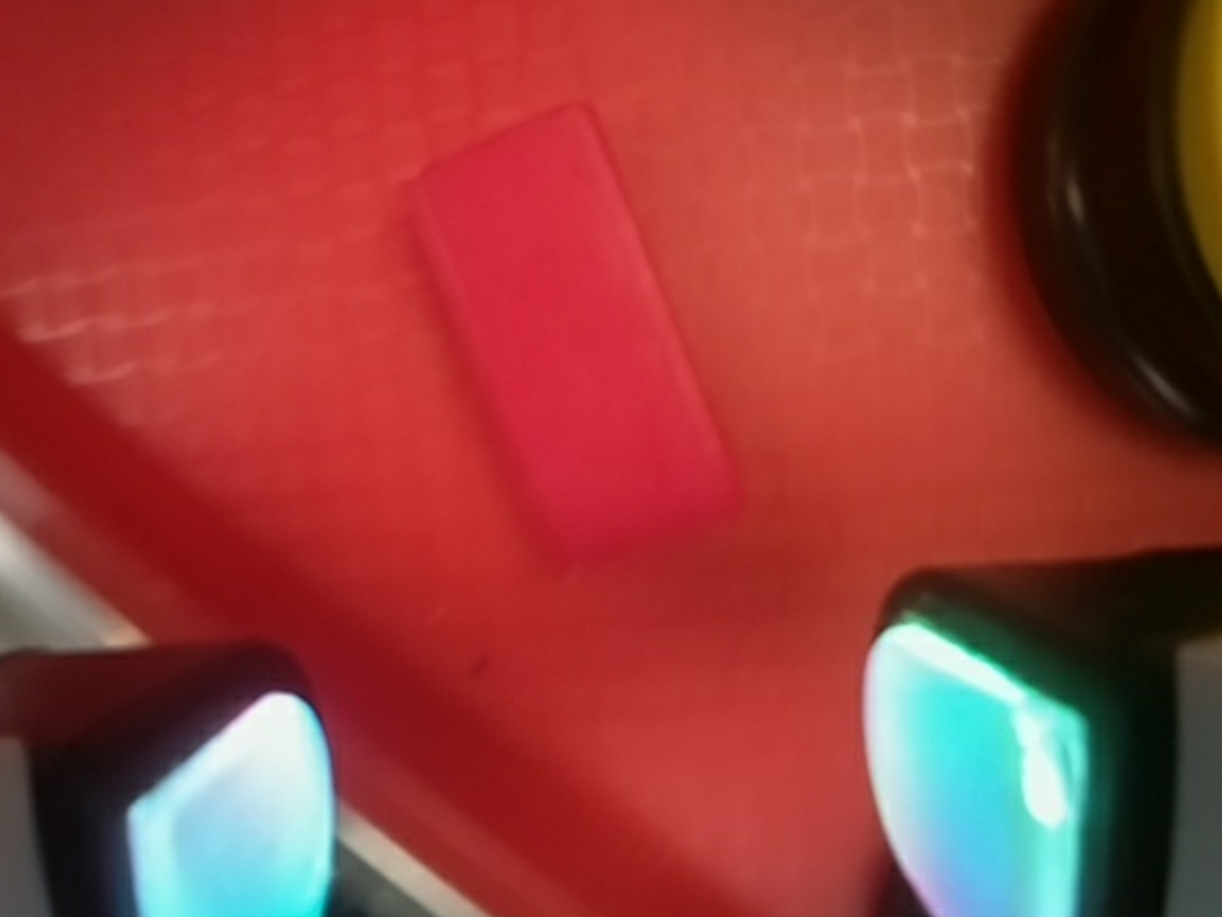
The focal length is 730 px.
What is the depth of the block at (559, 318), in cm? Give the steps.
Real span ≈ 6.0 cm
Edge pixels: (488, 139), (650, 546)
Apparent span = √((650 - 488)² + (546 - 139)²) = 438 px
Depth = focal length · real span / apparent span = 730 · 6.0 / 438 = 10.0 cm
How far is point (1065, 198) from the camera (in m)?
0.100
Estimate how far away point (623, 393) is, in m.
0.101
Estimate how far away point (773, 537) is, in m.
0.114
